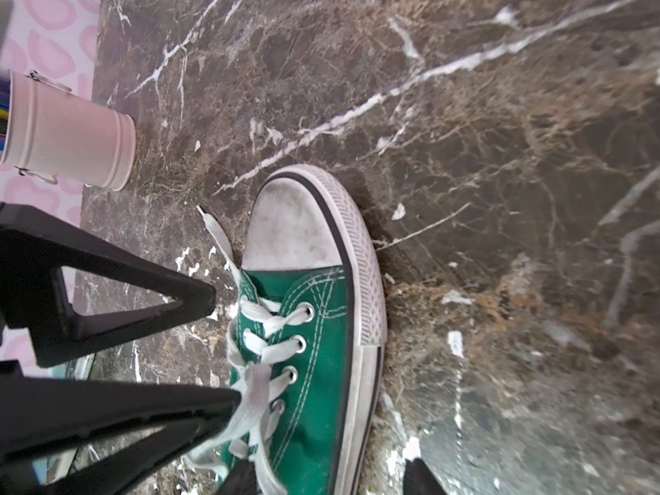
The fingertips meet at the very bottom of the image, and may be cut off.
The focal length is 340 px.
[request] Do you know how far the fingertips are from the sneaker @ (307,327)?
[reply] 8.3 centimetres
